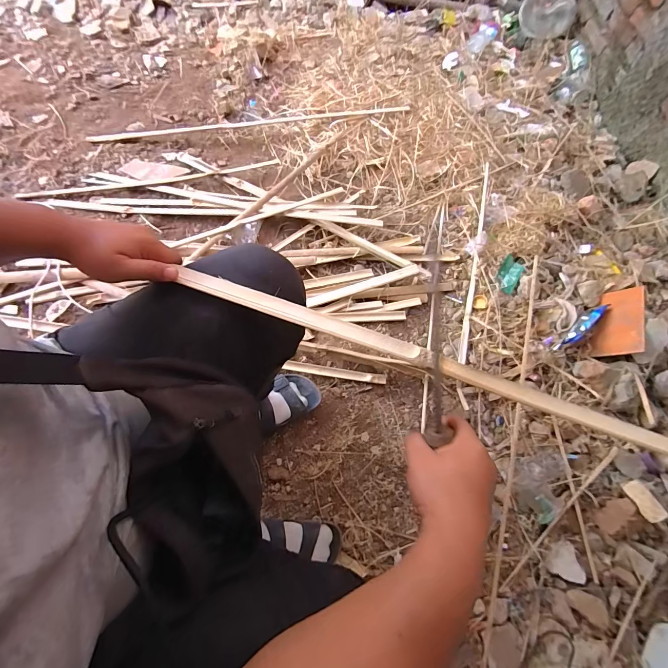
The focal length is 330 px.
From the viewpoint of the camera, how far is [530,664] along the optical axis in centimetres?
60.9

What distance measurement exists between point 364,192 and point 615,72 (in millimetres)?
1104

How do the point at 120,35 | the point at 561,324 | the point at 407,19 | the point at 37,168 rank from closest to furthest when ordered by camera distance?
the point at 561,324 → the point at 37,168 → the point at 120,35 → the point at 407,19

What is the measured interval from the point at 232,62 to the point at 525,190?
118.3 centimetres

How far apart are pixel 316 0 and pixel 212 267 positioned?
1.678 meters

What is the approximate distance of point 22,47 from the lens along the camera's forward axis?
3.957ft

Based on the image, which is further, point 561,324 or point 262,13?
point 262,13

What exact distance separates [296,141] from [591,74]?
1.212 meters

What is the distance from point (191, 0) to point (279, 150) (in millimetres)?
926

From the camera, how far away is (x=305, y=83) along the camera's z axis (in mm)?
1278

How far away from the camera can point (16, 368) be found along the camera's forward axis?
20.0 centimetres

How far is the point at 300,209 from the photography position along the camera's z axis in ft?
3.126

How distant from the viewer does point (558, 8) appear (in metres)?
1.392

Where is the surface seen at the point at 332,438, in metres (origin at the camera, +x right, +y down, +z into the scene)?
(-0.003, 0.244, 0.764)

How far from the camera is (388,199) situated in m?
1.063

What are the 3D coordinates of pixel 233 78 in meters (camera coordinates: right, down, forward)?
(-0.388, -0.983, 1.264)

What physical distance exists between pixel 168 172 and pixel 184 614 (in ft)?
3.614

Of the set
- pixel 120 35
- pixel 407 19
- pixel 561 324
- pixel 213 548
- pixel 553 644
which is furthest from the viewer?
pixel 407 19

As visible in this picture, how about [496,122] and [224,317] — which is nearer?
[224,317]

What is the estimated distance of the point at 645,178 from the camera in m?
1.064

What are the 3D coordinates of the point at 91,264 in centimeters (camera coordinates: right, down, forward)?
(-27.3, -7.8, 37.0)

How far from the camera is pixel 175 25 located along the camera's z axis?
135.5 cm

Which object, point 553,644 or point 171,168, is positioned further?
point 171,168
